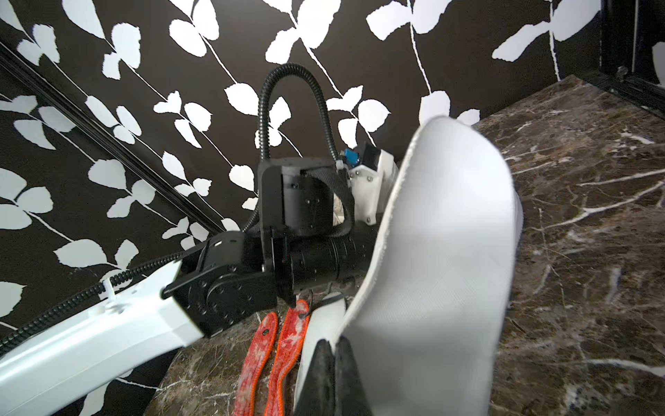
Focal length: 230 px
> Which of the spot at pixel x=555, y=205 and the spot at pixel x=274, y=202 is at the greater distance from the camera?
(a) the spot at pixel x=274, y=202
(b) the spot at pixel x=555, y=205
b
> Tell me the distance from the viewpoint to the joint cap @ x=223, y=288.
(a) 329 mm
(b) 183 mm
b
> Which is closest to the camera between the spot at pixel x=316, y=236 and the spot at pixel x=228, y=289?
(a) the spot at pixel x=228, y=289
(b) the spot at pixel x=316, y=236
a
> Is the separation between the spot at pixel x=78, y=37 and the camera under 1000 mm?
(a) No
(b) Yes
b
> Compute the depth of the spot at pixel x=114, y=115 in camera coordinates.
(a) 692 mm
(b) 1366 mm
a
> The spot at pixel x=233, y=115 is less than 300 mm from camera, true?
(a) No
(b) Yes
a
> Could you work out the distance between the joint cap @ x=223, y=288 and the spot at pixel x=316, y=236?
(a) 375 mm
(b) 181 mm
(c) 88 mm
c
